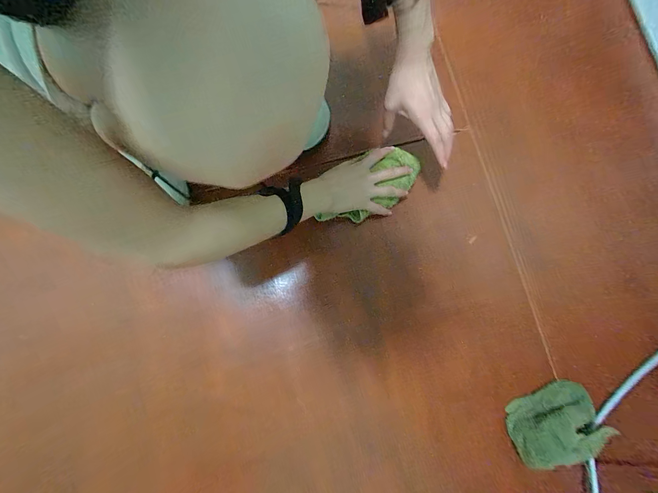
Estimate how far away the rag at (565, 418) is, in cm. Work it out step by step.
Opposite edges: (514, 447), (595, 409)
Actual span ≈ 13.4 cm
Span in the image = √((595 − 514)² + (447 − 409)²) = 89 px
Focal length ≈ 290 px
Distance = focal length × actual span ÷ span in the image = 290 × 13.4 ÷ 89 = 43.7 cm
